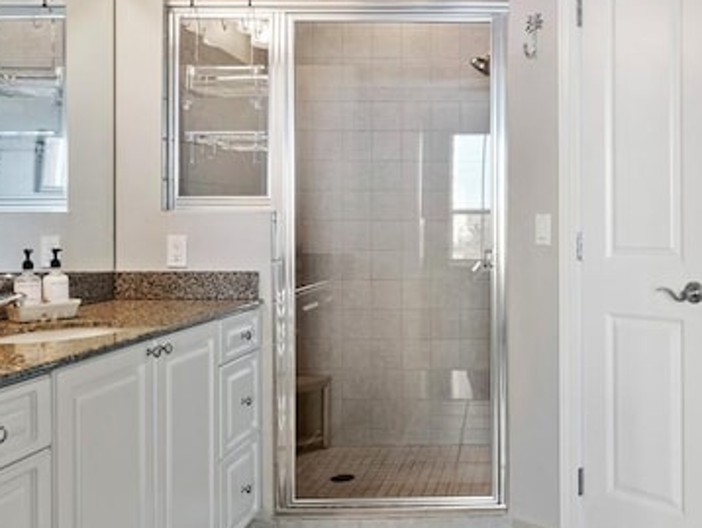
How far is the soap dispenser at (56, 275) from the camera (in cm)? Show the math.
Edge pixels: (53, 247), (56, 303)
True size ≈ 17.9 cm
Size in the image = sqrt((56 - 53)^2 + (303 - 247)^2) = 56 px
Focal length ≈ 710 px
Distance from the camera = focal length * true size / size in the image = 710 * 17.9 / 56 = 226.9 cm
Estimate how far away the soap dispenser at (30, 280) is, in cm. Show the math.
Edge pixels: (26, 247), (27, 305)
True size ≈ 17.6 cm
Size in the image = sqrt((27 - 26)^2 + (305 - 247)^2) = 58 px
Distance from the camera = focal length * true size / size in the image = 710 * 17.6 / 58 = 215.4 cm
